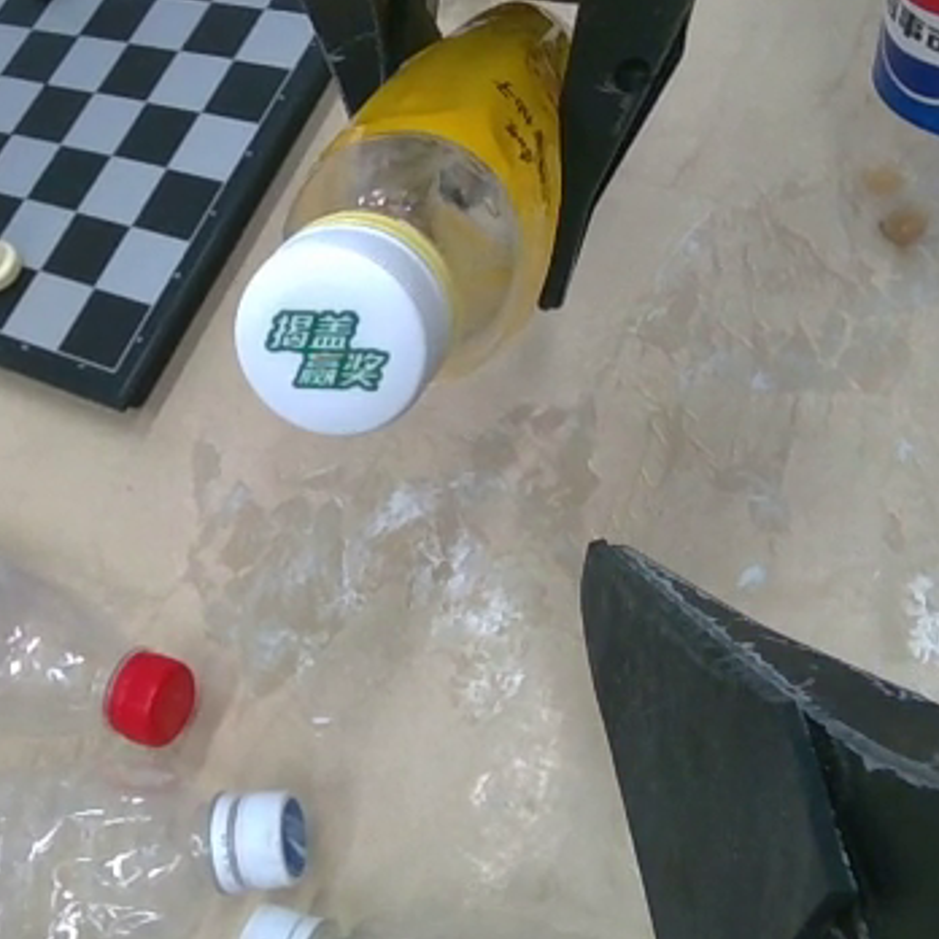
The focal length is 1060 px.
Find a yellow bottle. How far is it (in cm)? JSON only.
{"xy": [406, 268], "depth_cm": 15.1}
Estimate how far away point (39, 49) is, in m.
0.588
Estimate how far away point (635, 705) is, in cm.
12.4
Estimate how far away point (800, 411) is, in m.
0.385
